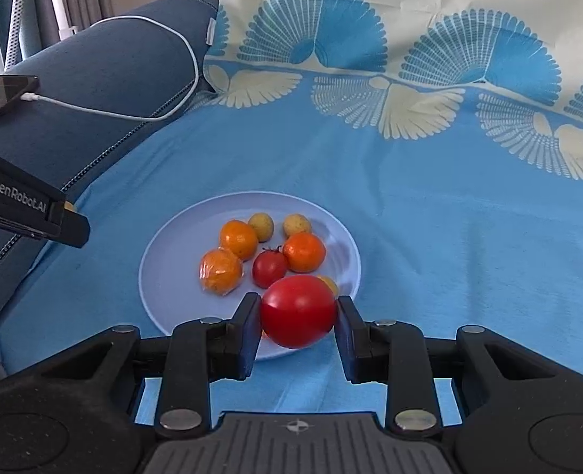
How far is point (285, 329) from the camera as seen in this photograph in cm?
13.0

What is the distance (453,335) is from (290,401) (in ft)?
0.468

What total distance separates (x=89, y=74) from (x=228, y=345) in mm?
461

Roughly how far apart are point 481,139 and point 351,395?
1.376 feet

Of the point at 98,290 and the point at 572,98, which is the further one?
the point at 572,98

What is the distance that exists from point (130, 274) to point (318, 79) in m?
0.462

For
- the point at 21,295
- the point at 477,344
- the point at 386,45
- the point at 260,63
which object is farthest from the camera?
the point at 260,63

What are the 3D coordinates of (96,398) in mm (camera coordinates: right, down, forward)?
(-35, 29, 61)

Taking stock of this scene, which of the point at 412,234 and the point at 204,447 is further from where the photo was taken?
the point at 412,234

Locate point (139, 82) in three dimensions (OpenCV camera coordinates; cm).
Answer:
(-21.1, -20.9, 49.3)

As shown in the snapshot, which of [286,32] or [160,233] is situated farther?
[286,32]

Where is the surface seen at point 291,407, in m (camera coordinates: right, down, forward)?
(0.000, 0.122, 0.268)

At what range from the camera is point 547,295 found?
0.325 m

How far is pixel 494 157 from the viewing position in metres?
0.486

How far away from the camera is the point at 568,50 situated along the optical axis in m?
0.468

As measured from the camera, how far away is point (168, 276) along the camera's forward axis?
0.351 m

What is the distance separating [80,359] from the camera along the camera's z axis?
7.8 cm

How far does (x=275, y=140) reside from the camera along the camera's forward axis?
1.720 ft

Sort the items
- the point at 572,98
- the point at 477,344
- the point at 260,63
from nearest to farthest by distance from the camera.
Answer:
1. the point at 477,344
2. the point at 572,98
3. the point at 260,63

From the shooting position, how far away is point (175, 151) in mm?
518

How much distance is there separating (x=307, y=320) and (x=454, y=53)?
0.588 meters

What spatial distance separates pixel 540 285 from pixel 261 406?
28.0cm

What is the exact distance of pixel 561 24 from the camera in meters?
0.461
